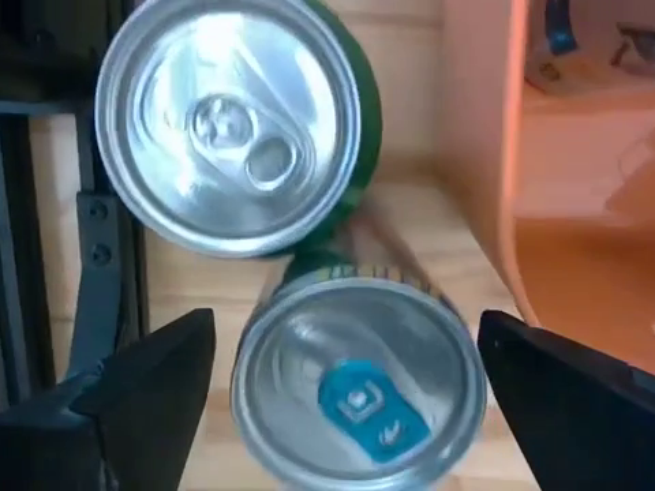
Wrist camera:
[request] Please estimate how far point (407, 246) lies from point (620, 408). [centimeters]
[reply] 15.1 cm
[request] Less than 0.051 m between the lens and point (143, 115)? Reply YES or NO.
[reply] NO
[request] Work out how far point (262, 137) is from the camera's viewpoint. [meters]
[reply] 0.087 m
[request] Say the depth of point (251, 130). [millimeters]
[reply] 86 mm
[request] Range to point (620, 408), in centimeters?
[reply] 6.6 cm
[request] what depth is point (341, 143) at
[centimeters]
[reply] 8.7 cm
